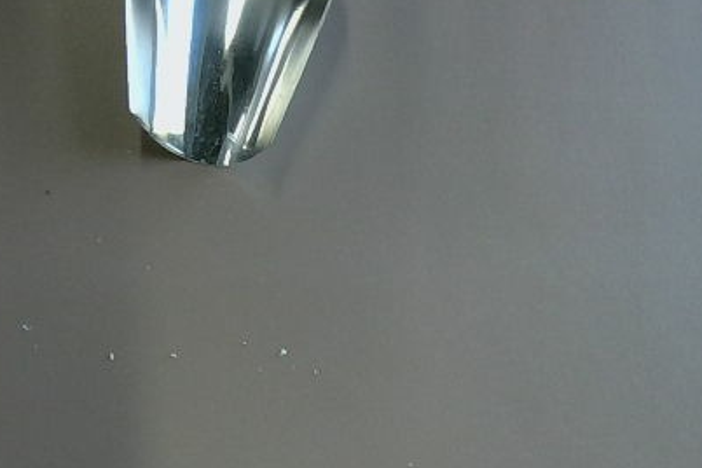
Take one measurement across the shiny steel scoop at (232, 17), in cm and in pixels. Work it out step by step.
Real size: about 8.7 cm
Edge pixels: (126, 17), (323, 17)
Apparent size = 323 - 126 = 197 px
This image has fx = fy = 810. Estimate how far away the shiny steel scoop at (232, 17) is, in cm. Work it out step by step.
Depth = focal length * real size / apparent size = 810 * 8.7 / 197 = 35.8 cm
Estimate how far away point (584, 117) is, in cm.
38.9
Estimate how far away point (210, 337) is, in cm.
37.9
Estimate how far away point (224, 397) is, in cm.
37.8
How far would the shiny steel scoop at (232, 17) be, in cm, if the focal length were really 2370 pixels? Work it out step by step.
Depth = focal length * real size / apparent size = 2370 * 8.7 / 197 = 104.7 cm
